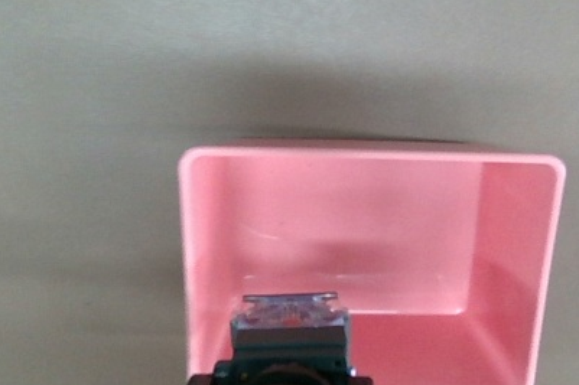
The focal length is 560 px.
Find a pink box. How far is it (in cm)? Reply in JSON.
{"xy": [431, 234], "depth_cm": 29.0}
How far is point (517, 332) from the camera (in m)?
0.249
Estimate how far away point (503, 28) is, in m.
0.265
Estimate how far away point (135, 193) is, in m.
0.277
